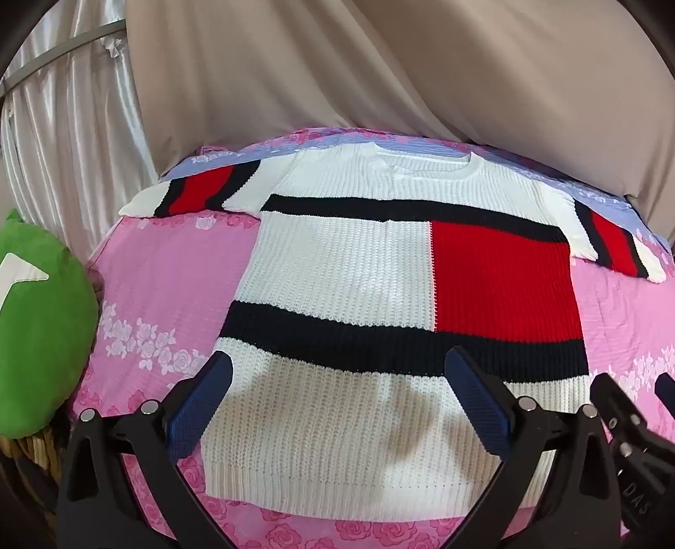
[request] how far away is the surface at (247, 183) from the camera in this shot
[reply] 40.1 cm
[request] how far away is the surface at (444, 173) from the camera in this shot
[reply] 38.8 cm
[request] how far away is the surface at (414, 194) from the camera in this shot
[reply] 34.7 cm
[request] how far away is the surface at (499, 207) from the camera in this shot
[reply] 32.7 cm
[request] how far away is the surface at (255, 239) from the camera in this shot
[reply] 33.6 cm
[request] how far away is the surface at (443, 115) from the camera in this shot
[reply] 47.2 cm
